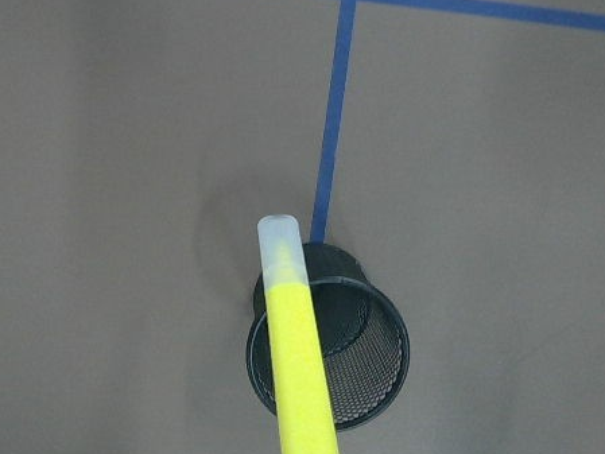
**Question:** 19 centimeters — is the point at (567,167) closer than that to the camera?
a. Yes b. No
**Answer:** b

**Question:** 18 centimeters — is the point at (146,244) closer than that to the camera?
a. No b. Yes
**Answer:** a

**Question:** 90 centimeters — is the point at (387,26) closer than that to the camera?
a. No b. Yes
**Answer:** b

